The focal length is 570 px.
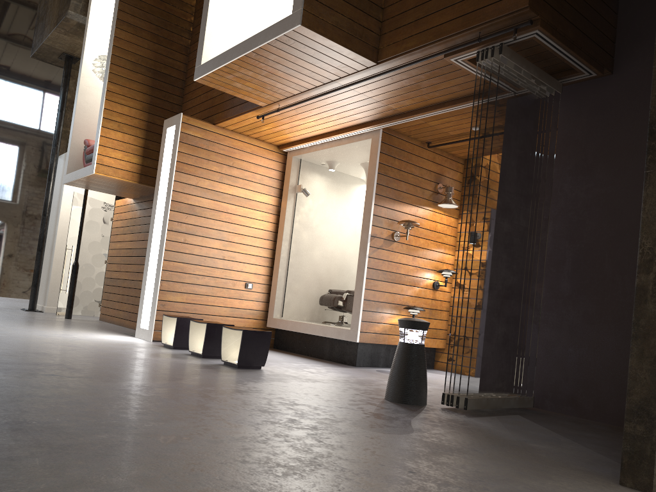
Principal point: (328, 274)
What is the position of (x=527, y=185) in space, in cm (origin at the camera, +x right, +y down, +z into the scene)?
(172, -77, 490)

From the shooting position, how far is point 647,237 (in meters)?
2.79

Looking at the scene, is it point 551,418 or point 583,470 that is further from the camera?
point 551,418

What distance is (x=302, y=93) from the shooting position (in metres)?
6.38

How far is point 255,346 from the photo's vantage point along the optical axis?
224 inches

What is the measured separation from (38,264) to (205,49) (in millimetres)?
6757

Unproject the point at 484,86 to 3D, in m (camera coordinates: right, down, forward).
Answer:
(1.30, -1.56, 4.70)

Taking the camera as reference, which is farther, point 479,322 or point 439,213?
point 439,213

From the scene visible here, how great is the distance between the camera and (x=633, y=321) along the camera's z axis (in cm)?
279

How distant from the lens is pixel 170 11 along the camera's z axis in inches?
343

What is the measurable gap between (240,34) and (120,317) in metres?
5.38

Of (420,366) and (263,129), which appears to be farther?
(263,129)

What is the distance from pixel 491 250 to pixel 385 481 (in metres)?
2.70

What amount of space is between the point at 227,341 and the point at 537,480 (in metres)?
3.85

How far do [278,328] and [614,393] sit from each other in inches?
187

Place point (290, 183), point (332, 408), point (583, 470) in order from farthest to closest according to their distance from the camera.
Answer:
1. point (290, 183)
2. point (332, 408)
3. point (583, 470)

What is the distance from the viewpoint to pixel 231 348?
19.5 ft

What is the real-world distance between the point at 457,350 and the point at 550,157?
2006mm

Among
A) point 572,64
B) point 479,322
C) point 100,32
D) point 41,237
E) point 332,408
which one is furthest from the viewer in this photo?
point 41,237

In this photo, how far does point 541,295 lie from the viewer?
5.09m

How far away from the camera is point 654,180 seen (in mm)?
2799

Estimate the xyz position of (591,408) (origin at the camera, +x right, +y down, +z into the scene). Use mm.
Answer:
(2257, 1147, 4857)

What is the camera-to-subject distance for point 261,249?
8480 mm
